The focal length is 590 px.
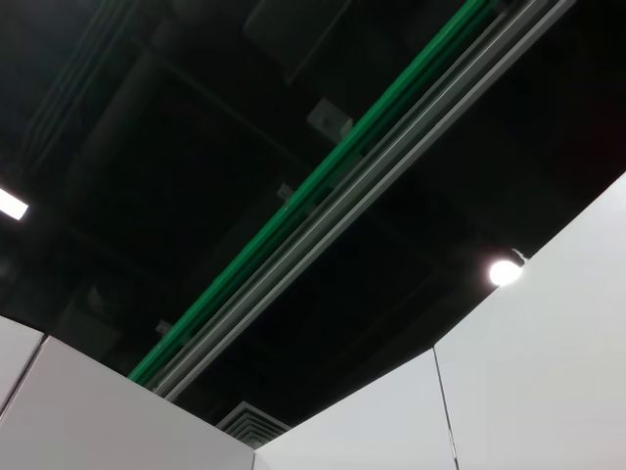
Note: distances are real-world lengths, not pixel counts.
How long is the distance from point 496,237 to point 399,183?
1.435 ft

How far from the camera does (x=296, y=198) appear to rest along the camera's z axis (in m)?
2.113

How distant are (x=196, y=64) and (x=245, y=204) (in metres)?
0.596

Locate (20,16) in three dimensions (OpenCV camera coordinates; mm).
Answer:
(-1106, -818, 2204)

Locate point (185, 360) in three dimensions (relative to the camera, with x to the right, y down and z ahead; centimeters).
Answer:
(-56.7, 52.0, 251.1)

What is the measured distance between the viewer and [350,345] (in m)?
2.835

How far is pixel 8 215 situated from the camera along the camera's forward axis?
2.536 meters

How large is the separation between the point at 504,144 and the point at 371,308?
98.0 centimetres

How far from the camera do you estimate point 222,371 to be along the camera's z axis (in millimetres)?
2961

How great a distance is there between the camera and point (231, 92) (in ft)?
7.312

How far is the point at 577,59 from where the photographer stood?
1.901 m

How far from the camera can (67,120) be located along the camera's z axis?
2.374 meters

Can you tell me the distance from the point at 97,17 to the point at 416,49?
115.2 cm

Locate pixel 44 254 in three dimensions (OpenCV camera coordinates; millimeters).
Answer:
(-1210, 72, 2628)

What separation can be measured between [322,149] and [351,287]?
65.0 cm

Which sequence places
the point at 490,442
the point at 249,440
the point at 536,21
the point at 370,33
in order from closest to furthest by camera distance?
1. the point at 490,442
2. the point at 536,21
3. the point at 370,33
4. the point at 249,440

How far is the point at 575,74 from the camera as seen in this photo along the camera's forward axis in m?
1.926

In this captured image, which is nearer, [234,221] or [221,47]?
[221,47]

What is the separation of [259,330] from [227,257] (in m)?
0.418

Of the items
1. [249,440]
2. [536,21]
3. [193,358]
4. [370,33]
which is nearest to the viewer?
[536,21]

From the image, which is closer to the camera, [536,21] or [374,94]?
[536,21]

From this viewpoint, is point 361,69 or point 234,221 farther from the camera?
point 234,221

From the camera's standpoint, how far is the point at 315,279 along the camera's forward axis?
2.595 metres
